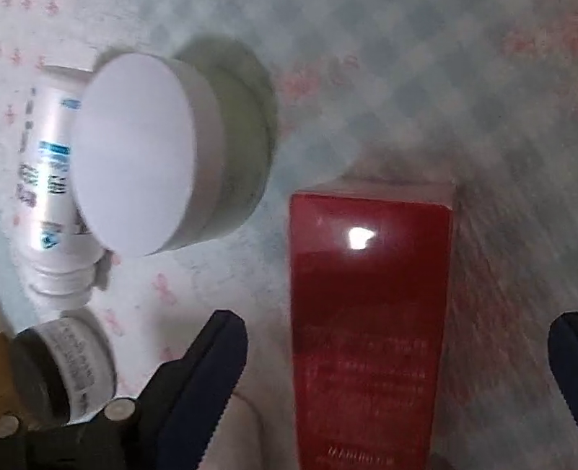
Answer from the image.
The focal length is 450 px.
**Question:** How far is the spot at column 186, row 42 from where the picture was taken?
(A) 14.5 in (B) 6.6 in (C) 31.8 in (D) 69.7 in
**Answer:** B

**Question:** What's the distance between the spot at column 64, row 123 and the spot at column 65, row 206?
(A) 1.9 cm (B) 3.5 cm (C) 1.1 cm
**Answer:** B

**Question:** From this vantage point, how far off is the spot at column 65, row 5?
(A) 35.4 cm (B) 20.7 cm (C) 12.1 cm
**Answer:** B

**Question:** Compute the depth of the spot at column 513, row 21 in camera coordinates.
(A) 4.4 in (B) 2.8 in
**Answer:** A

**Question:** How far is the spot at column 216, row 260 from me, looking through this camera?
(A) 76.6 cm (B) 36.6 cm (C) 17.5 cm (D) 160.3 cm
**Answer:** C

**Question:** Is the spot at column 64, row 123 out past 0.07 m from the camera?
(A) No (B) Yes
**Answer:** B

